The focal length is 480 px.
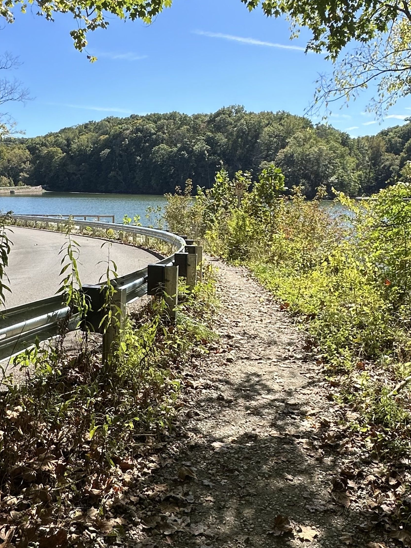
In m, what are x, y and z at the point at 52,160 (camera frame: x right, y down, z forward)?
(-24.08, -17.83, 74.29)

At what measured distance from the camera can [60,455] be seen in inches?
126

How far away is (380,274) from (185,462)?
532 centimetres

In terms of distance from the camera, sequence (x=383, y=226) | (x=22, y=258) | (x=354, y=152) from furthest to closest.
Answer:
(x=354, y=152)
(x=22, y=258)
(x=383, y=226)

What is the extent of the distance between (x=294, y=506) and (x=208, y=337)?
331cm

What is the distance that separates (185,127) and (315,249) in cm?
6290

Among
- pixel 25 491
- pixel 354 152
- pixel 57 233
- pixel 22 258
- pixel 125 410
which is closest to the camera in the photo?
pixel 25 491

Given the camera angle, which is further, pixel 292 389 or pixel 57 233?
pixel 57 233

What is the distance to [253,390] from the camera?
5.11 m

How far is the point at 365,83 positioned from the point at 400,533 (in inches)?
280

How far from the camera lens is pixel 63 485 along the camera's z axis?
117 inches

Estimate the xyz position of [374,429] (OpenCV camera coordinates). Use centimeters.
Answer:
(146, 135, 418)

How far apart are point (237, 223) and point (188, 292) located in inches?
349

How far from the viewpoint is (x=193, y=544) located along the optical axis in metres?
2.82

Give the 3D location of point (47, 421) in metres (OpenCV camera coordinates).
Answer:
(-1.12, 1.04, 3.34)

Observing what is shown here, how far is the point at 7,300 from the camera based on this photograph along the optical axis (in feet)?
25.7

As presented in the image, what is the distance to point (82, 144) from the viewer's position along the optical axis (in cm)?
7382

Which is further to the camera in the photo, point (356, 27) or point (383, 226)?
point (383, 226)

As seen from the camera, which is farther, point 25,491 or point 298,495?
point 298,495

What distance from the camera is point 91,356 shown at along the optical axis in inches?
175

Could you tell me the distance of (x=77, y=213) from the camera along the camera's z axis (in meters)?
27.7

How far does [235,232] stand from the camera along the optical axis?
625 inches

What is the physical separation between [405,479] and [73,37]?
7419 millimetres
